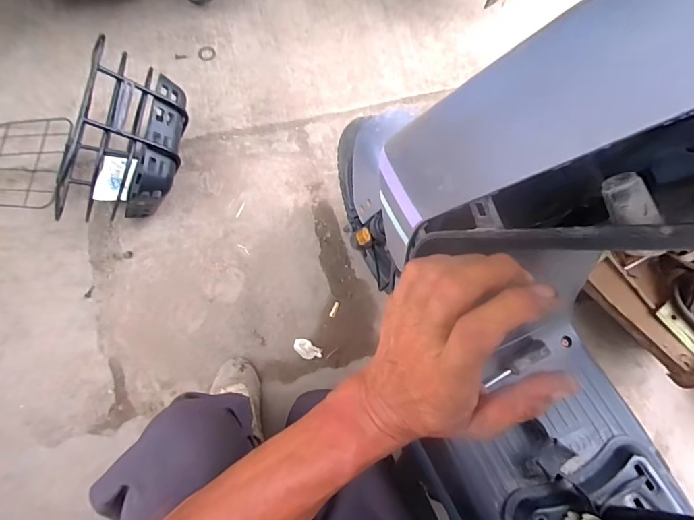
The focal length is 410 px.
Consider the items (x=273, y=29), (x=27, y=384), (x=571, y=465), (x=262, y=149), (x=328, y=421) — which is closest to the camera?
(x=328, y=421)

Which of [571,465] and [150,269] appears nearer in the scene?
[571,465]

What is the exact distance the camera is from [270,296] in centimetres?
93.3

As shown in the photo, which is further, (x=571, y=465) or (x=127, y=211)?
(x=127, y=211)

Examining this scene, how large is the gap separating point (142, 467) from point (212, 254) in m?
0.65

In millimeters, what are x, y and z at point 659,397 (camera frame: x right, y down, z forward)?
(651, 289, 895)

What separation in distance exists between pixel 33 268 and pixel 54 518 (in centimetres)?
52.7

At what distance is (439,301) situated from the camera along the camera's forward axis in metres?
0.22

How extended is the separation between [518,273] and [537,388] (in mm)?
67

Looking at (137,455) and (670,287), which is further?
(670,287)

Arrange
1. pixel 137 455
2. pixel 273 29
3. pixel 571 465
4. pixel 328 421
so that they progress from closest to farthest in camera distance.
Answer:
pixel 328 421 → pixel 137 455 → pixel 571 465 → pixel 273 29

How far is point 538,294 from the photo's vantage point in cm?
20.9

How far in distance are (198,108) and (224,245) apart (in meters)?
0.40

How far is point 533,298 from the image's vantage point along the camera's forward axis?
0.21m

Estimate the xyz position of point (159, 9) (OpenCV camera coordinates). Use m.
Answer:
(-0.539, -0.718, 1.144)

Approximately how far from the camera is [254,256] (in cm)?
95.8

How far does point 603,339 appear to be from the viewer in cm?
97.2

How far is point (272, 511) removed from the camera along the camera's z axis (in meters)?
0.28

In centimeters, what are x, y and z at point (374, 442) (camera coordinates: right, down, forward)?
(1.9, 12.8, 28.9)

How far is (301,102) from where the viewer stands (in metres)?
1.10

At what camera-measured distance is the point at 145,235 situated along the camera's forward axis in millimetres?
976

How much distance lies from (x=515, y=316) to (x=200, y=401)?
324 millimetres

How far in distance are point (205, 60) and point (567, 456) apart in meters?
1.22
